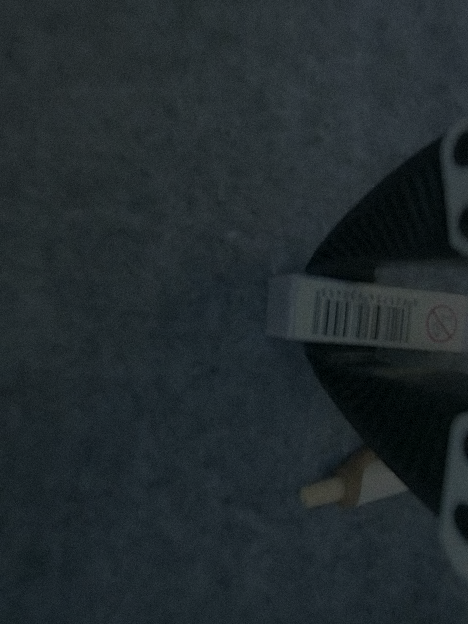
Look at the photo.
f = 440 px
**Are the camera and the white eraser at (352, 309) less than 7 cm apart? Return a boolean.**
False

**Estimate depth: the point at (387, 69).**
Roughly 12.7 cm.

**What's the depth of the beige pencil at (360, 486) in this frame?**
Roughly 12.0 cm.

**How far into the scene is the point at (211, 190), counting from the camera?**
Roughly 11.3 cm.

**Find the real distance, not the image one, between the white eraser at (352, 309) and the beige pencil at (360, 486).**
Roughly 5.0 cm.

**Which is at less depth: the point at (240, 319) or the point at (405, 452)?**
The point at (405, 452).

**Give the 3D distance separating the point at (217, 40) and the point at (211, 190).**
Roughly 3.8 cm.

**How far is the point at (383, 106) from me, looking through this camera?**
Roughly 12.8 cm.

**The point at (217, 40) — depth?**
Roughly 11.2 cm.

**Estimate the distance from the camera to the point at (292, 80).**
Roughly 11.9 cm.

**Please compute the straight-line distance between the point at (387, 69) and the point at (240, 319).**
Roughly 8.4 cm.

